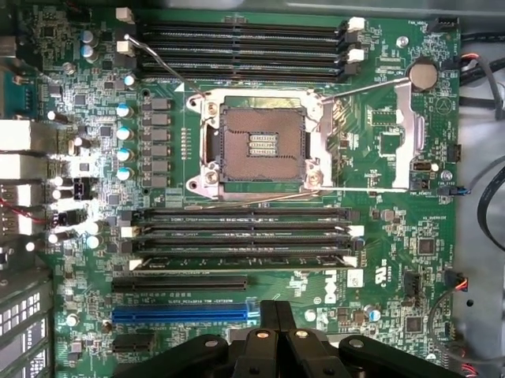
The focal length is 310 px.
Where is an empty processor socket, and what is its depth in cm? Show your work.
Location: (256, 141)
Opposite edges: (222, 144), (304, 144)
Size in pixels = 304 - 222 = 82 px
Real size ≈ 5.7 cm
Distance from the camera = focal length × real size / size in pixels = 310 × 5.7 / 82 = 21.5 cm
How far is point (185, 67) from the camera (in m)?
0.209
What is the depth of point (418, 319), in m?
0.228
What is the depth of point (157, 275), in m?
0.214
